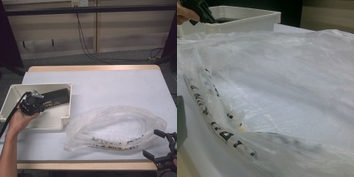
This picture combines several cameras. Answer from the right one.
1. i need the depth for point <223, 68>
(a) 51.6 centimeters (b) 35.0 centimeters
b
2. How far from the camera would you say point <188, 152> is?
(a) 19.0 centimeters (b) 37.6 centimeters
a
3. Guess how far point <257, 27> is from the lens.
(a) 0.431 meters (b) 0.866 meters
a
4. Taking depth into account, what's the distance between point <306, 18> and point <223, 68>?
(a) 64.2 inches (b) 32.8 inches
a
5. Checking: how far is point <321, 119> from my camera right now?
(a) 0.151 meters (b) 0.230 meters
b
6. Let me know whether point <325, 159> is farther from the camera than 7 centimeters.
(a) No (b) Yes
b
